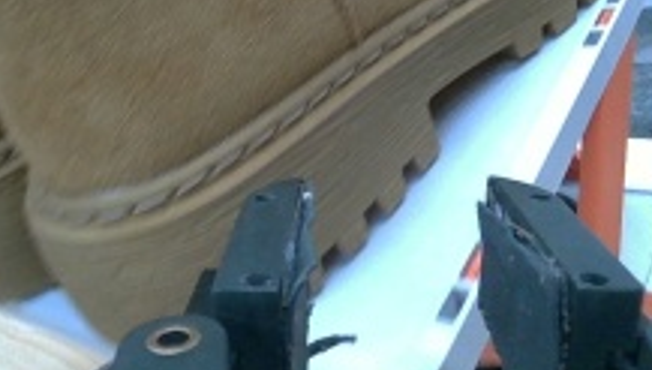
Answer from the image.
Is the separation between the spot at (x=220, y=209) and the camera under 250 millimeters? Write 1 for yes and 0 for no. 1
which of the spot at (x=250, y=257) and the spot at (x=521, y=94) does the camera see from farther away The spot at (x=521, y=94), by depth.
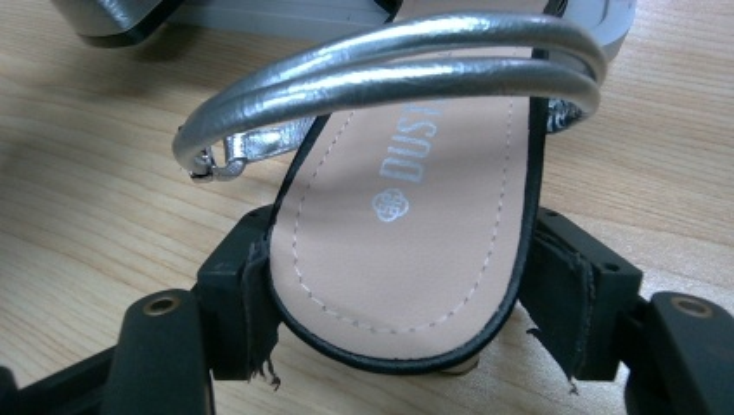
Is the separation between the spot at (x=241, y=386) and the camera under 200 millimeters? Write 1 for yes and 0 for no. 1
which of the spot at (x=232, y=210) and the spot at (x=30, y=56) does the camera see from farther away The spot at (x=30, y=56), by depth.
